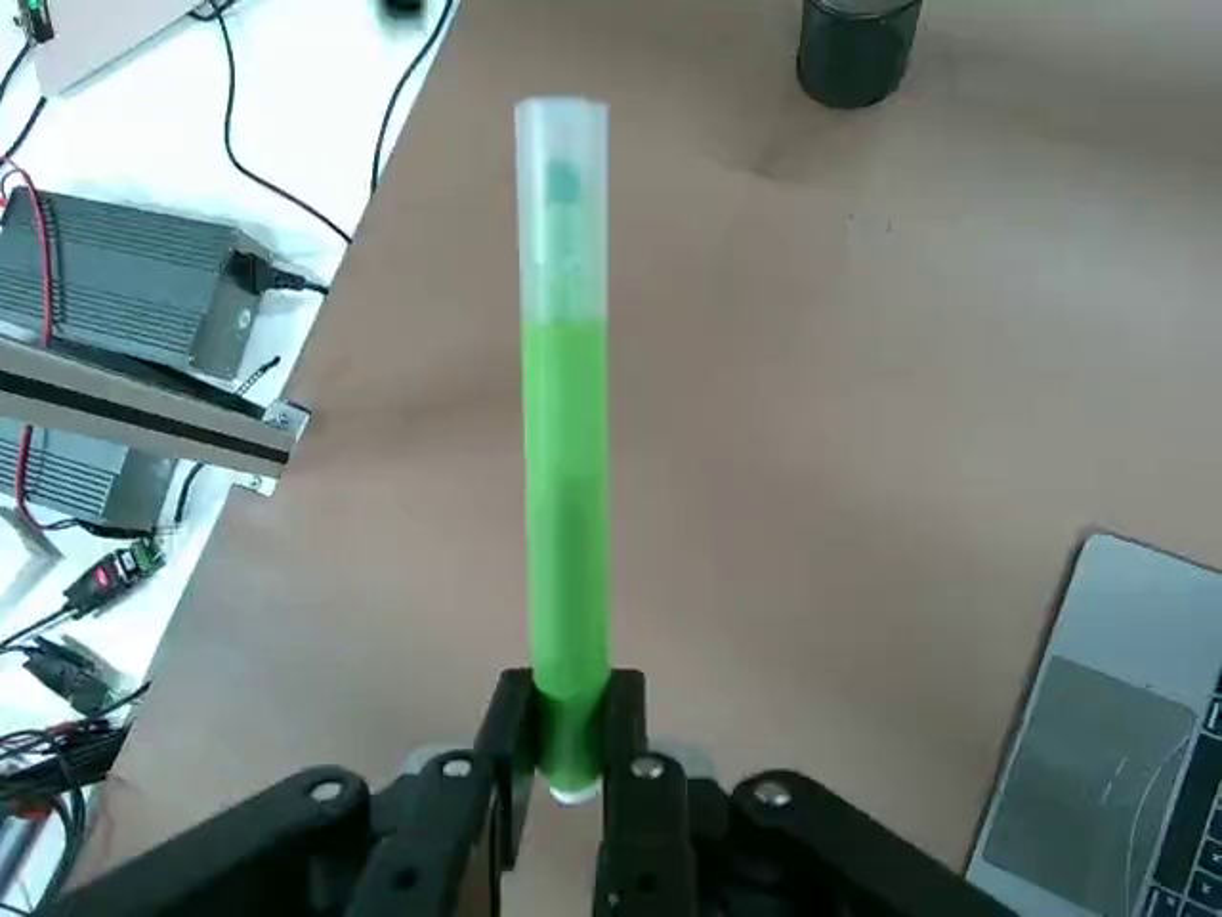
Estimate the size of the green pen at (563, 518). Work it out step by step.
Real size ≈ 12.6 cm
Opposite edges: (561, 98), (565, 801)
Size in pixels = sqrt((565 - 561)^2 + (801 - 98)^2) = 703 px
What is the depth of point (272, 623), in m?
0.590
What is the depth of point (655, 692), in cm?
52.1
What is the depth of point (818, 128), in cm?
56.0
